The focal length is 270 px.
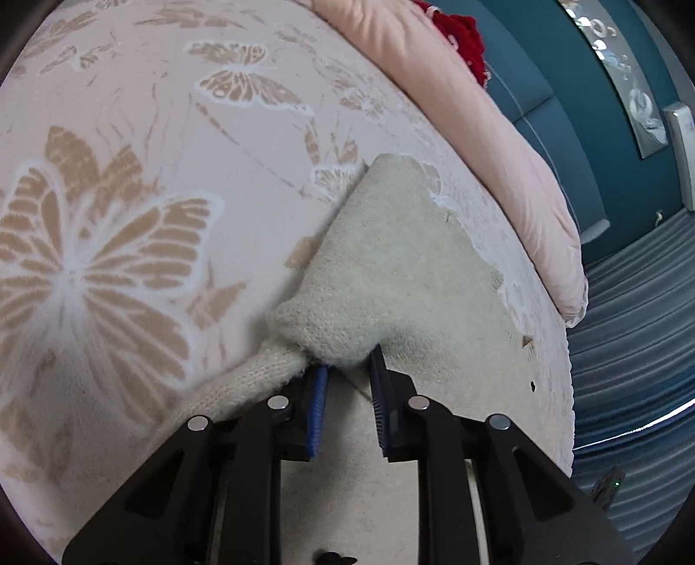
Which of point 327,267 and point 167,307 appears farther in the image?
point 327,267

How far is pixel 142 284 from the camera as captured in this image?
81 millimetres

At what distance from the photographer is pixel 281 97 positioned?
7.07 inches

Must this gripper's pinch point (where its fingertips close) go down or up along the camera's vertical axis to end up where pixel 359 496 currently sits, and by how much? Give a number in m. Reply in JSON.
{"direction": "down", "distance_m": 0.075}

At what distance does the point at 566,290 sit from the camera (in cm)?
93.2

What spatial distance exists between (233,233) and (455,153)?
0.60 meters

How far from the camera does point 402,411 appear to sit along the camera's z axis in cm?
7.6

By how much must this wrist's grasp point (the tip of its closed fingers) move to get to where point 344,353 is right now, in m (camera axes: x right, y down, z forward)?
(-0.001, -0.004, -0.019)

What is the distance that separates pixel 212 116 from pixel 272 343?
140 millimetres

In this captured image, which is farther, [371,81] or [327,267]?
[371,81]

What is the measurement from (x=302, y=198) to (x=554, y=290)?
1207 millimetres

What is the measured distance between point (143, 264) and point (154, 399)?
5.2cm

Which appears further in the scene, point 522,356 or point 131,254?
point 522,356

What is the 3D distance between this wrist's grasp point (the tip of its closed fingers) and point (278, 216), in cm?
8.0

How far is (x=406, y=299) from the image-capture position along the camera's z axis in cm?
17.2

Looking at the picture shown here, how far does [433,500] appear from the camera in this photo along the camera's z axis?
1.59 inches

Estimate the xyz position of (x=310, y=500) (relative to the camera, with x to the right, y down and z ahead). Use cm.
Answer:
(-1.6, 9.8, 9.0)

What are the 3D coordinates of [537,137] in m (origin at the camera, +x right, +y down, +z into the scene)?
(1.088, -0.827, 1.071)

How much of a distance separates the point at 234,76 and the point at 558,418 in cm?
96.2

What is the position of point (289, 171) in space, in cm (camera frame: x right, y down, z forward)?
(-3.6, -6.9, 15.6)

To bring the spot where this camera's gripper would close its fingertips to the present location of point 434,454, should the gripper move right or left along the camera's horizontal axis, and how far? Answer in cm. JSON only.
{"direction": "right", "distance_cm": 2.2}

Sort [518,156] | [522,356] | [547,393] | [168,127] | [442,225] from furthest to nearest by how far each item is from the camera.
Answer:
1. [518,156]
2. [547,393]
3. [522,356]
4. [442,225]
5. [168,127]

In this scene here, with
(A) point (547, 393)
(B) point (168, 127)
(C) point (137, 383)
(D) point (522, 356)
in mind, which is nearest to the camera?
(C) point (137, 383)

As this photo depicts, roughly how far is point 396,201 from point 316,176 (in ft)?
0.26

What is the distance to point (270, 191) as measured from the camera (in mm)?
140

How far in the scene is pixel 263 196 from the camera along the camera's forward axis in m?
0.14

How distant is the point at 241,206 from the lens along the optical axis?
0.12m
